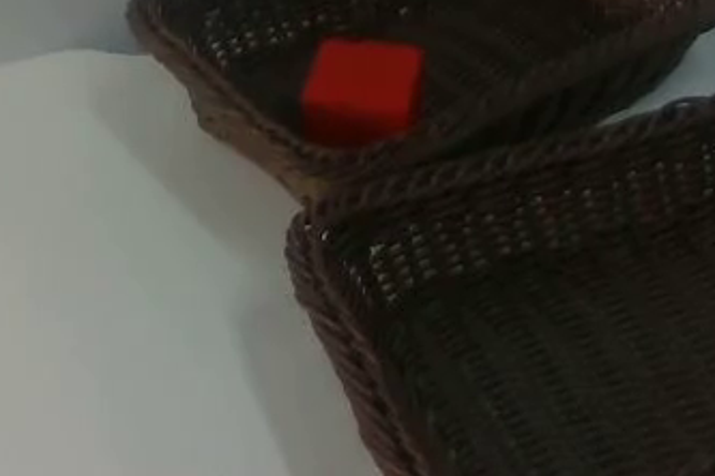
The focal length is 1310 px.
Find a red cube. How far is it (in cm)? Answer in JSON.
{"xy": [361, 93], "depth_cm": 60.3}
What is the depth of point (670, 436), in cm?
51.5
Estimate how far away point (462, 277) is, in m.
0.58
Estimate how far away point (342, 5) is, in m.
0.73
